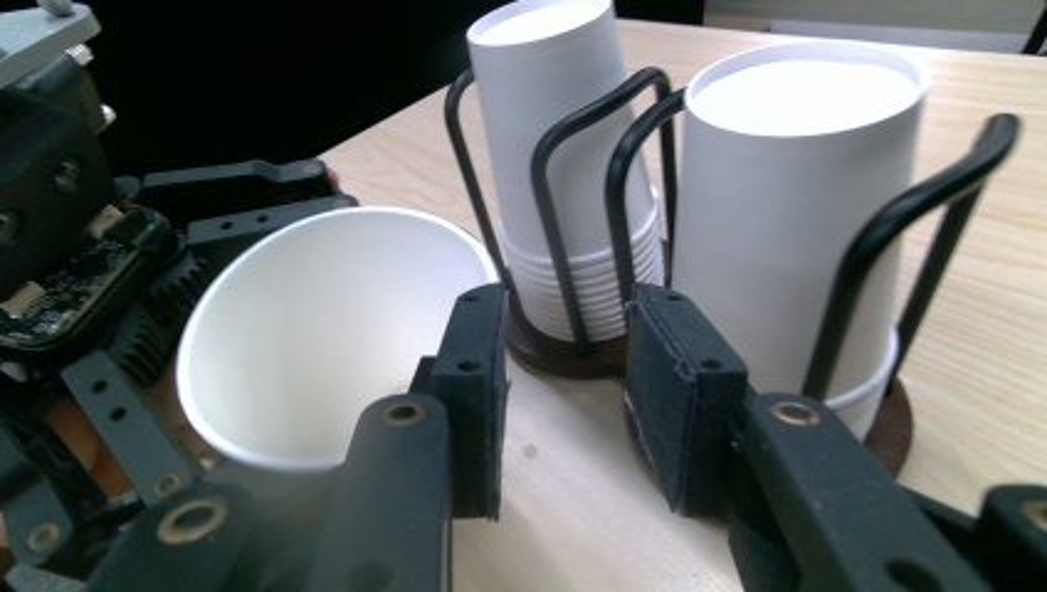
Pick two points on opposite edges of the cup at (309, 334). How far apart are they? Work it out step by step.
True span ≈ 7.4 cm
Edges: (215, 448), (412, 211)
Apparent span = √((412 - 215)² + (448 - 211)²) = 308 px
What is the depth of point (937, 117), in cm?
34.7
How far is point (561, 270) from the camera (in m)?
0.219
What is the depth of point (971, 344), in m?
0.226
